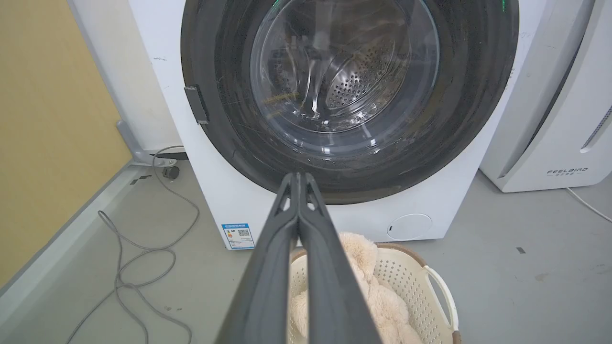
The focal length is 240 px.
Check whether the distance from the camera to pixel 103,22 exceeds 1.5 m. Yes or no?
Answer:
No.
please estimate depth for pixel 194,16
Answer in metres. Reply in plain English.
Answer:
Maybe 0.30 m.
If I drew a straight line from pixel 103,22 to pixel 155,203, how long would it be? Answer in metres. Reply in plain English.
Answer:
The distance is about 0.66 m.
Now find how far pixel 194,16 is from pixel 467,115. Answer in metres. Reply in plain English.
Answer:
They're about 0.44 m apart.
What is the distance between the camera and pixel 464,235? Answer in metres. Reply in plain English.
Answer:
Maybe 0.68 m.
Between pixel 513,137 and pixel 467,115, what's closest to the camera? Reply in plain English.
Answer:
Pixel 467,115 is nearer the lens.
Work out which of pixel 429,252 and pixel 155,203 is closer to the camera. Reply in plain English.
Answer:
pixel 429,252
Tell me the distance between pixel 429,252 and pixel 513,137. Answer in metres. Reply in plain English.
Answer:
About 0.46 m.
